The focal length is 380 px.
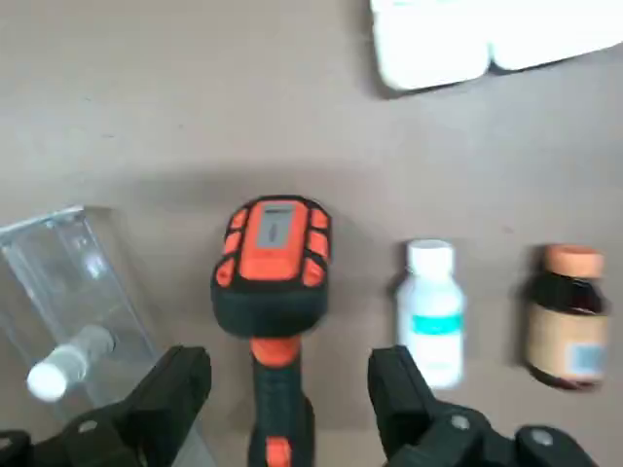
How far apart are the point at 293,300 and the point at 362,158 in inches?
5.04

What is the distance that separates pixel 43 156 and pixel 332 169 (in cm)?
21.7

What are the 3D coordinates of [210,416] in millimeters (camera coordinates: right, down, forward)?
(-91, 158, 329)

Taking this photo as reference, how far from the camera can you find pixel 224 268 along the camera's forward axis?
8.15 inches

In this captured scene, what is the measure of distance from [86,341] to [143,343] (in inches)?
1.68

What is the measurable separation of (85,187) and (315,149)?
0.585 feet

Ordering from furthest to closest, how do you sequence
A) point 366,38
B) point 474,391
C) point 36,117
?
point 474,391 → point 36,117 → point 366,38

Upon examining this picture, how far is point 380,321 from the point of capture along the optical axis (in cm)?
30.1

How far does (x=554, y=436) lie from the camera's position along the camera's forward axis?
0.280 ft

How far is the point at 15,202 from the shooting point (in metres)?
0.29

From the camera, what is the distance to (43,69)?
0.27 metres

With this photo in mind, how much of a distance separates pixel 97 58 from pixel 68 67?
23mm

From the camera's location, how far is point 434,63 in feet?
0.77

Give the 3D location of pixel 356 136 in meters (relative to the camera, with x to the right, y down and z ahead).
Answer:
(0.030, -0.072, 0.268)

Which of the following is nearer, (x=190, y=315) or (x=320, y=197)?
(x=320, y=197)

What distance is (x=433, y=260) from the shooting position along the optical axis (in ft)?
0.84

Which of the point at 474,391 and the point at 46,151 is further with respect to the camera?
the point at 474,391

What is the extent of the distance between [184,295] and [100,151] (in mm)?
126

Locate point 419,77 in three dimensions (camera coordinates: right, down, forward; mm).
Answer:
(65, -100, 235)

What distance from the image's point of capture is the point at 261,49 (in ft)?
0.84

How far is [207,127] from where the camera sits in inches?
10.66

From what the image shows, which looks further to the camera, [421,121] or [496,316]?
[496,316]

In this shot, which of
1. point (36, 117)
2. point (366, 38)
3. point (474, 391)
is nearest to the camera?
point (366, 38)
